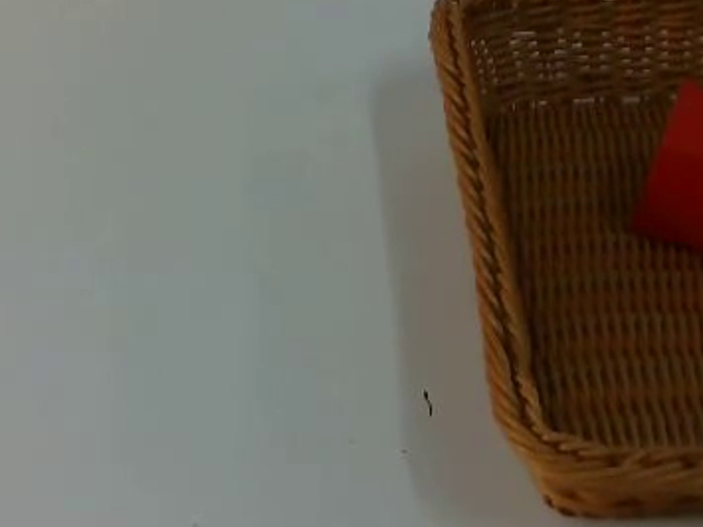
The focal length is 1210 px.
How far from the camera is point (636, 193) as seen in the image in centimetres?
57.3

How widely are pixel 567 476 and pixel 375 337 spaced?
0.142 meters

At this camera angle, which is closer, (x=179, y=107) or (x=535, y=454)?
(x=535, y=454)

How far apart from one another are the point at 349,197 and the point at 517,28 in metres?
0.114

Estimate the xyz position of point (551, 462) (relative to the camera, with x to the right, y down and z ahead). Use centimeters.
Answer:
(6.7, 6.7, 40.4)

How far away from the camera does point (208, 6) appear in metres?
0.699

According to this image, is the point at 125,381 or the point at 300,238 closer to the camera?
the point at 125,381

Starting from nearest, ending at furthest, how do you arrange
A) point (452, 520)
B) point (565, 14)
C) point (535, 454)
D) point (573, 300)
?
point (535, 454) < point (452, 520) < point (573, 300) < point (565, 14)

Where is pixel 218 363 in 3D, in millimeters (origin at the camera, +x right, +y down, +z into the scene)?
(-57, 42, 514)

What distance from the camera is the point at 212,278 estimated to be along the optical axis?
1.803 ft

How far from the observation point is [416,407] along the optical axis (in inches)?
19.68

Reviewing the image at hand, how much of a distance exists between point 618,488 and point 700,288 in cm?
15.4

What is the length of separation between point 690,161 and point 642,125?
0.342 ft

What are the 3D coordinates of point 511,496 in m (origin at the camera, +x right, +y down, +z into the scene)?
(0.063, 0.091, 0.470)

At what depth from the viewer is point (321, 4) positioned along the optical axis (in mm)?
703

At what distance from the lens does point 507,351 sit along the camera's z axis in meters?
0.440

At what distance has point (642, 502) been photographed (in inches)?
17.75

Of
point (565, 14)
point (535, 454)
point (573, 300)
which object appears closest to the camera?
point (535, 454)

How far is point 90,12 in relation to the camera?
0.692 meters

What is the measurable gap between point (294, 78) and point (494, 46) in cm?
11.3

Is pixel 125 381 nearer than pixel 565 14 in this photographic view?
Yes

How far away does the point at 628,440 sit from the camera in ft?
1.561

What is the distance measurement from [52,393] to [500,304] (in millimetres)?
190
